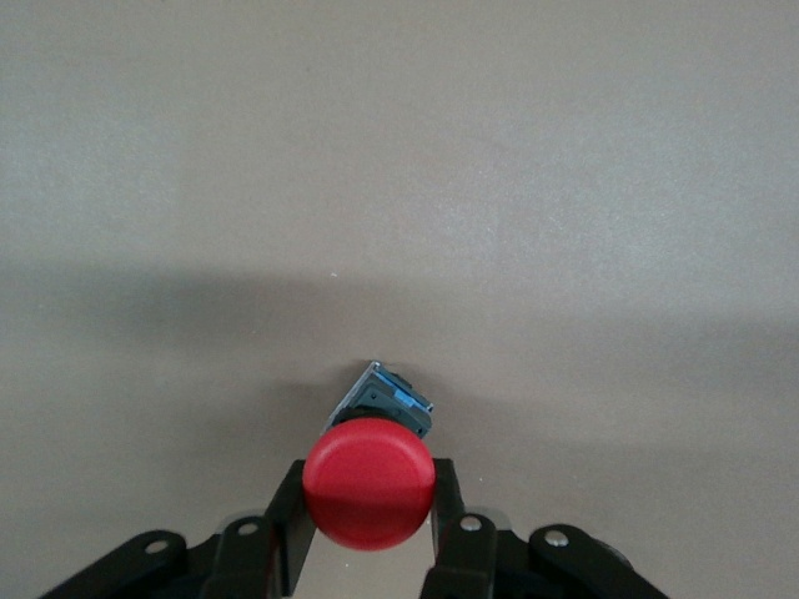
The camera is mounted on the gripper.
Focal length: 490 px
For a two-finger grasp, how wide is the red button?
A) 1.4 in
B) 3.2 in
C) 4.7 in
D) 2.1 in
A
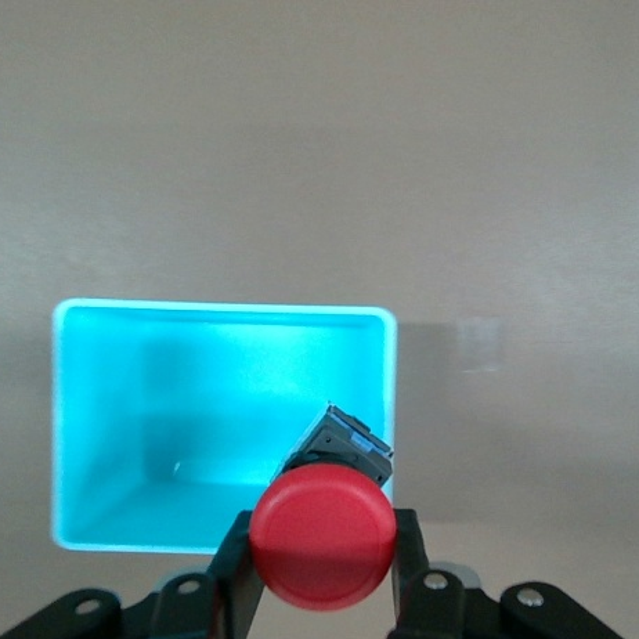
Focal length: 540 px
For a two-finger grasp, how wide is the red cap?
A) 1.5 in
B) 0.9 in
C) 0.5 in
A
